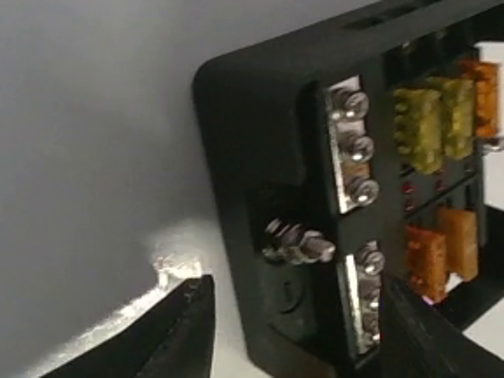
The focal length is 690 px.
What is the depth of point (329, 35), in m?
0.150
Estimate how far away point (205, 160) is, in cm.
15.3
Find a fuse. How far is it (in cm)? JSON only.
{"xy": [419, 104], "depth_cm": 15.1}
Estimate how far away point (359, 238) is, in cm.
15.5
